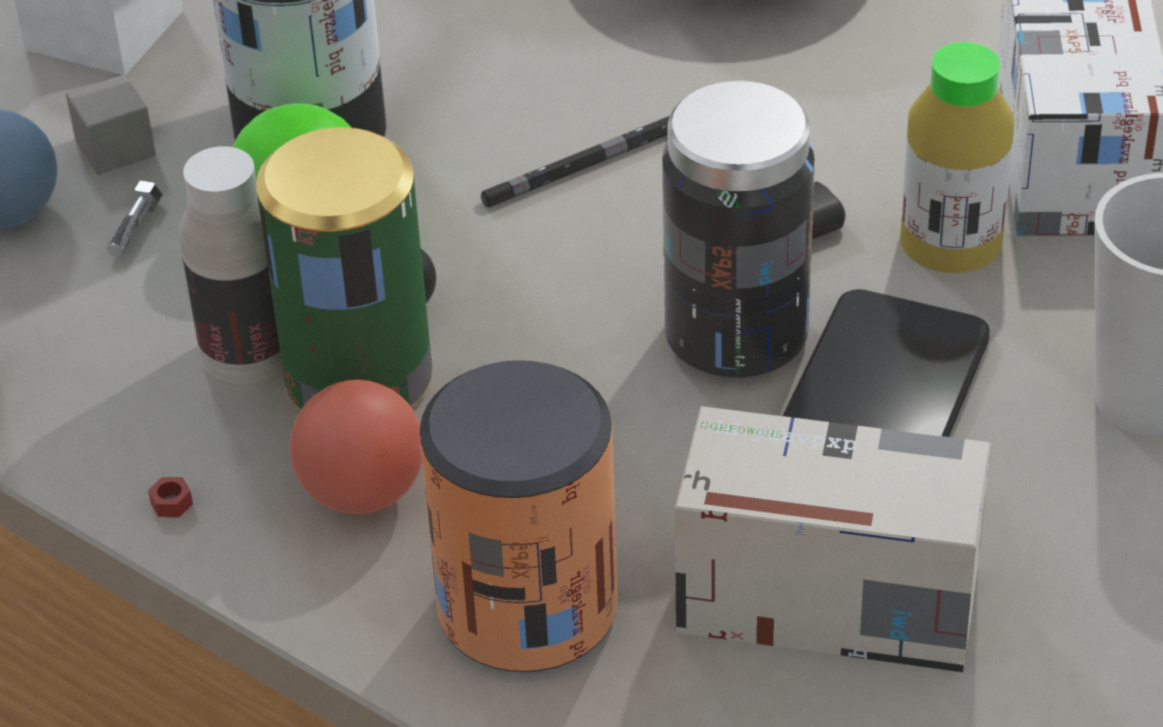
Quick sanity check: the bottle at (958, 163) more than 8.8 ft out from the camera?
Answer: No.
How far are the nut at (168, 490) and the box at (830, 537) from each other? [feet] Just the number.
Answer: 1
Which is closer to where the photo was taken from, pixel (637, 132) or pixel (1146, 202)?
Answer: pixel (1146, 202)
Find the distance between the box at (830, 537) and the camera. [feet] Just the number.
Answer: 3
Along the viewing direction, how far away is the nut at (168, 490)? [feet] Just the number.
Answer: 4
How far off is pixel (842, 399) from whoever took this picture? [feet] Just the number.
Answer: 4
Say how far the bottle at (958, 163) is from pixel (293, 133). [feet] Just the number.
Answer: 1
how far away is pixel (6, 387) from the camera in this shot
[feet] Just the number.
Answer: 4
